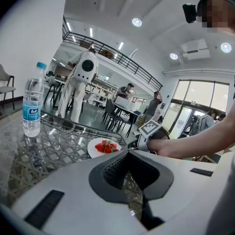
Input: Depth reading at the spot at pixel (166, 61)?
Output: 342 centimetres
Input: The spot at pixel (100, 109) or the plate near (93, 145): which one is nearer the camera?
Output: the plate near (93, 145)
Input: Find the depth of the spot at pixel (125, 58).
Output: 340 centimetres
